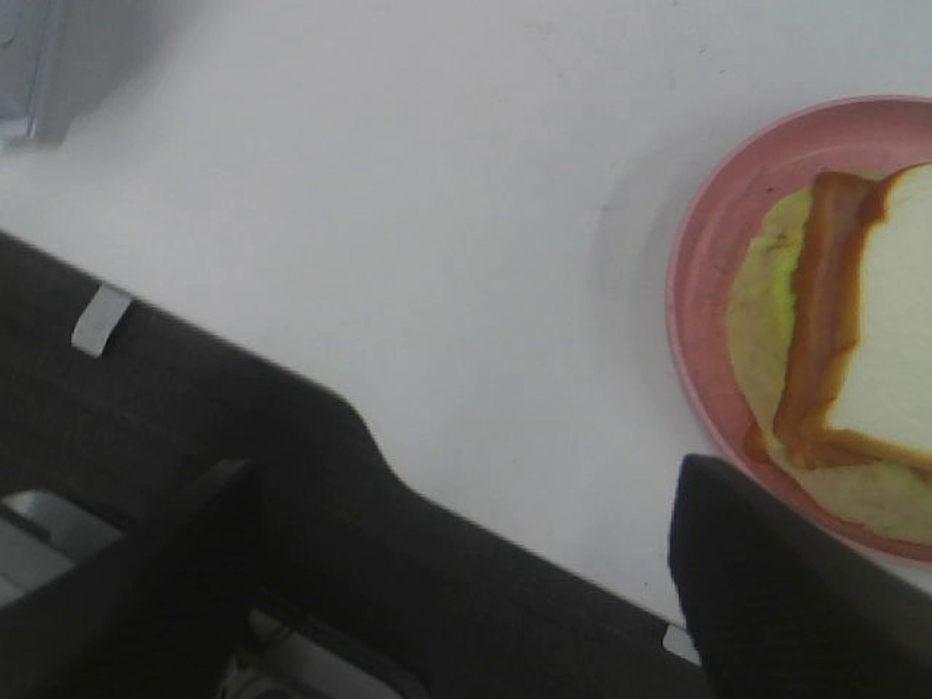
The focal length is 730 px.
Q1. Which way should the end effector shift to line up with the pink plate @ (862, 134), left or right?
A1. right

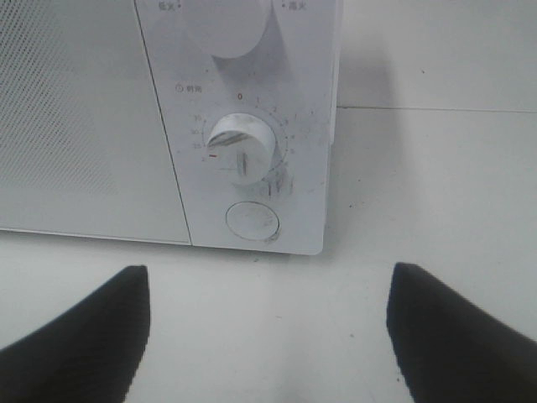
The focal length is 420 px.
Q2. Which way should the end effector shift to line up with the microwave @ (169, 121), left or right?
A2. left

